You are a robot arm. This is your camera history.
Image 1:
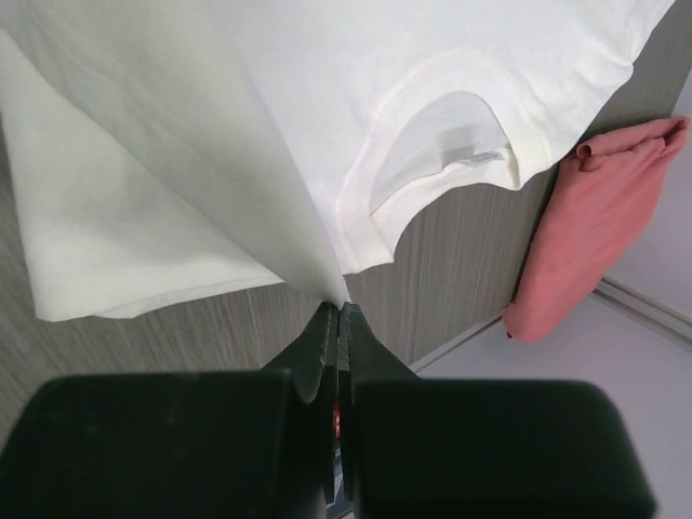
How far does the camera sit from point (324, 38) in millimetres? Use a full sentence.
The camera depth at point (324, 38) is 199 millimetres.
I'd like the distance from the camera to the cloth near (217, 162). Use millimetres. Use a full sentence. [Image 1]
The cloth near (217, 162) lies at roughly 159 millimetres from the camera.
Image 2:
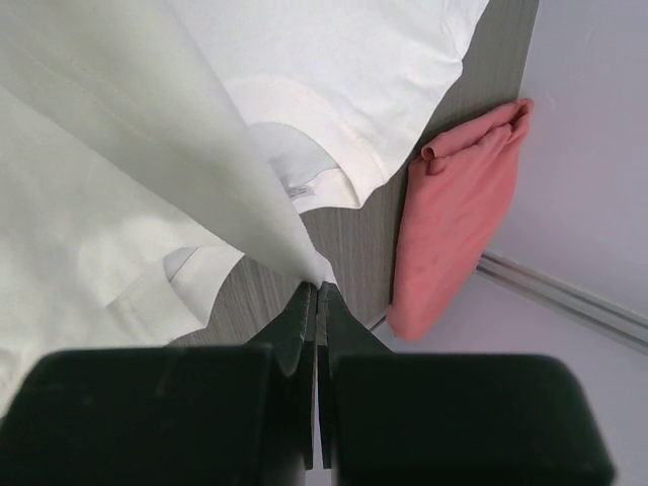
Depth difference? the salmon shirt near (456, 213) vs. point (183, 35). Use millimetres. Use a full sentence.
The difference in camera distance, the salmon shirt near (456, 213) minus point (183, 35), is 244 millimetres.
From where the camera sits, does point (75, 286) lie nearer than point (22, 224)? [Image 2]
No
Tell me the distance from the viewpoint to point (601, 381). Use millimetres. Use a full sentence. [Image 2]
The estimated depth of point (601, 381) from the camera is 465 millimetres.
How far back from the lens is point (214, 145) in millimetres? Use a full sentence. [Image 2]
Point (214, 145) has a depth from the camera of 162 millimetres.
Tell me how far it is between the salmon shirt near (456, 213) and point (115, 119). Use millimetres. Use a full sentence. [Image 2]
The direct distance between the salmon shirt near (456, 213) and point (115, 119) works out to 326 millimetres.
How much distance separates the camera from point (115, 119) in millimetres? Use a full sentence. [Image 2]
Relative to the camera, point (115, 119) sits at a depth of 161 millimetres.
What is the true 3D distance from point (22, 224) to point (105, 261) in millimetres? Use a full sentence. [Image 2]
From point (22, 224) to point (105, 261) it is 39 millimetres.
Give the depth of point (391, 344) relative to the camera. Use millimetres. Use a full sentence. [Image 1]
The distance between the lens and point (391, 344) is 369 millimetres.
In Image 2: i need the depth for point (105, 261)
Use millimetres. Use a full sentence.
Point (105, 261) appears at a camera distance of 190 millimetres.
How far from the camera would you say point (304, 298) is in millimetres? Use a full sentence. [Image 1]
Seen from the camera, point (304, 298) lies at a depth of 277 millimetres.
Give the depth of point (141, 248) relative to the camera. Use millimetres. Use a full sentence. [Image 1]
Point (141, 248) appears at a camera distance of 189 millimetres.
